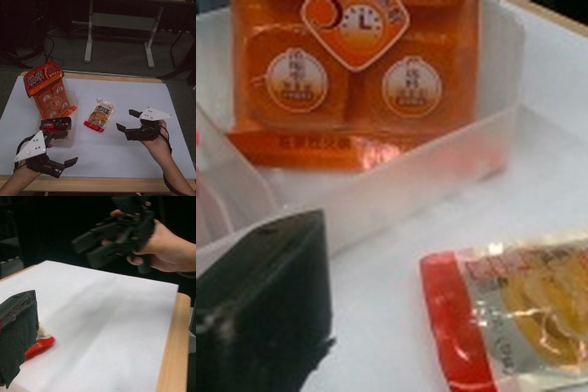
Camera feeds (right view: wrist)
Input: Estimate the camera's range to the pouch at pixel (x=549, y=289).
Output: 268 millimetres.
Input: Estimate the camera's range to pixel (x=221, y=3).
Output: 366 millimetres.
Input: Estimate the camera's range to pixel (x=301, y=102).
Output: 365 millimetres.
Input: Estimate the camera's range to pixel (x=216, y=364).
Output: 68 millimetres.
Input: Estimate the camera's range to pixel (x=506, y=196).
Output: 352 millimetres.
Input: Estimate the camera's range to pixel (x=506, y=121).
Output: 339 millimetres.
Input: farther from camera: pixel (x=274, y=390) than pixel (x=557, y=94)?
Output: No.
